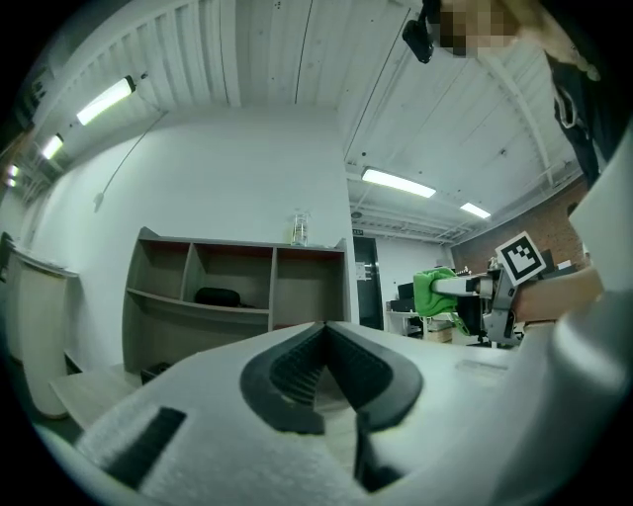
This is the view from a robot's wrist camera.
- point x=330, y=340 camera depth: 9.9cm
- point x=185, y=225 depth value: 57.1cm
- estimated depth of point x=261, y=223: 65.2cm
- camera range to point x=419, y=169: 191.0cm
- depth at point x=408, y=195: 249.2cm
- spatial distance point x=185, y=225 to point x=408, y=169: 270.7cm
